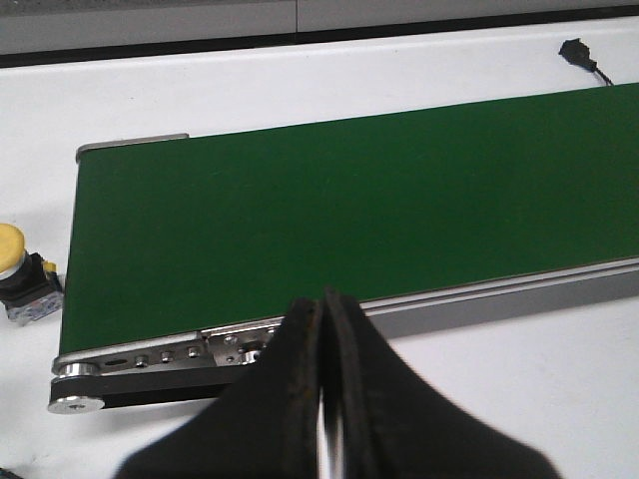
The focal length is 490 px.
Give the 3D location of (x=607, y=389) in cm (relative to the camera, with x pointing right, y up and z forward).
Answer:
(19.7, -11.8, 33.9)

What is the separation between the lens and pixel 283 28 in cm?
53.2

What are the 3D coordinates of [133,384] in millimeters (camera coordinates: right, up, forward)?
(-102, -92, 270)

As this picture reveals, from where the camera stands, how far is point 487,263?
0.310m

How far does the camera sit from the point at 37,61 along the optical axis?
0.508 meters

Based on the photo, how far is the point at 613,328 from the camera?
364mm

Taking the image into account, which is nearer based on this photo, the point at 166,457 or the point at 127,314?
the point at 166,457

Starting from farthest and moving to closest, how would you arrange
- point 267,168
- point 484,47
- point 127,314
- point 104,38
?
point 484,47, point 104,38, point 267,168, point 127,314

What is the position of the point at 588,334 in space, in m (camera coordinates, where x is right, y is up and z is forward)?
(0.196, -0.086, 0.361)

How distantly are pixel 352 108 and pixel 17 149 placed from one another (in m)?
0.311

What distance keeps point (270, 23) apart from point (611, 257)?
39.4 cm

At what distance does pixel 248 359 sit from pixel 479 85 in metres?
0.372

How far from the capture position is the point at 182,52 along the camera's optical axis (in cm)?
52.5

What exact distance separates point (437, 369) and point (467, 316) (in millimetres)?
46

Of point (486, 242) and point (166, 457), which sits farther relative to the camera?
point (486, 242)

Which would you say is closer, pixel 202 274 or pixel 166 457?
pixel 166 457

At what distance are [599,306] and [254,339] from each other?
10.38 inches

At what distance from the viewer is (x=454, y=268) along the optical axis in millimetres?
307

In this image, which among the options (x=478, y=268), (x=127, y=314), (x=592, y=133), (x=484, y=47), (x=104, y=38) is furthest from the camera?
(x=484, y=47)

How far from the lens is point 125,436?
0.313 metres

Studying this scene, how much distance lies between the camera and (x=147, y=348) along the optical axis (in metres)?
0.275

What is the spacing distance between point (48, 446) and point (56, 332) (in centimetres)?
7.6

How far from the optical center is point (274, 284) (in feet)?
0.978
